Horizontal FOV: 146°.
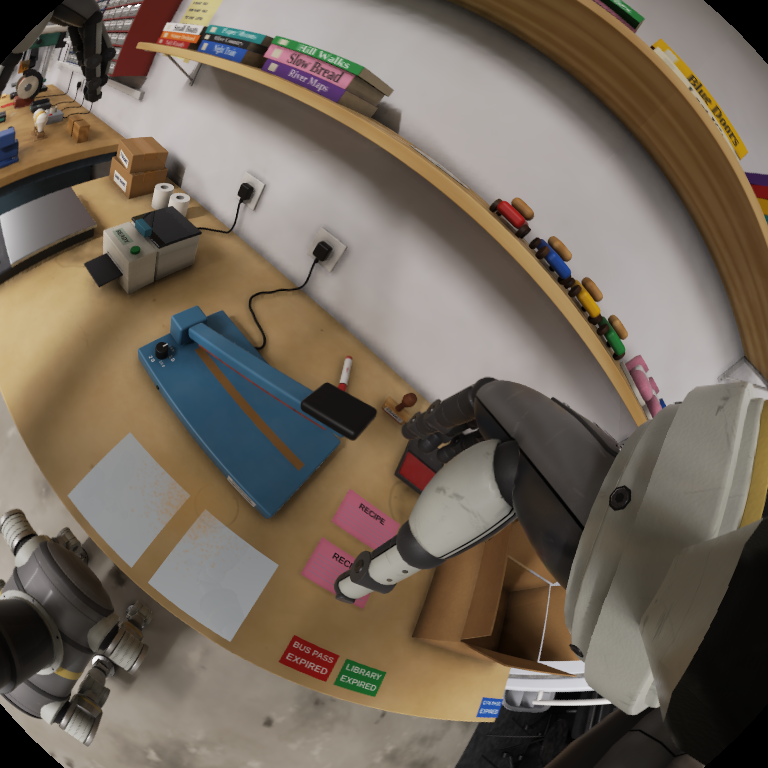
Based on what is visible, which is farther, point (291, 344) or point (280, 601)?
point (291, 344)

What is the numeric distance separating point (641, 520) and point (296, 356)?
25.46 inches

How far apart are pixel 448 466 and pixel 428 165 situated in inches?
14.40

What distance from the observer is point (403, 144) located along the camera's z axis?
0.30 metres

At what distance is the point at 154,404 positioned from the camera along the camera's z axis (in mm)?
392

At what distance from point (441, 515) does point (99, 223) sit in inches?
37.04

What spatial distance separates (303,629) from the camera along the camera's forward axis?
0.34 m

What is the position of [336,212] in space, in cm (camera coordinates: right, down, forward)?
(-10.8, -39.1, 60.5)

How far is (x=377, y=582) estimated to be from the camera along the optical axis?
9.4 centimetres

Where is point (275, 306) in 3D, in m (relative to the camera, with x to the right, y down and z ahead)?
(-0.258, -0.184, 0.668)

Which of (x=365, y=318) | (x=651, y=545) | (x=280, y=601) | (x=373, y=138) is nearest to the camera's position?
(x=651, y=545)

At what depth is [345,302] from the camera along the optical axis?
0.74 m

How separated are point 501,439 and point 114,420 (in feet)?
1.71

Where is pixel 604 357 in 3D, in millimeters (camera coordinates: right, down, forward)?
(312, -38, 346)

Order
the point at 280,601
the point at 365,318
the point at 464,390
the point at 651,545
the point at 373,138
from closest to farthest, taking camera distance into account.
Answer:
the point at 651,545
the point at 464,390
the point at 373,138
the point at 280,601
the point at 365,318

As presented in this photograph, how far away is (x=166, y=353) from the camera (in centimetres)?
40.7

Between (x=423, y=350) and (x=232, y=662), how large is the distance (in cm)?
135.0

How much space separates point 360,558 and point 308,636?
1.342 feet

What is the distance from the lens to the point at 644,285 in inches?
17.11

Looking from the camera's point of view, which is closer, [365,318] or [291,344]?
[291,344]

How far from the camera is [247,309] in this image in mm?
613

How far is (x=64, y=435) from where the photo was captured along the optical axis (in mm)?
264

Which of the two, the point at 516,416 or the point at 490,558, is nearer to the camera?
the point at 516,416
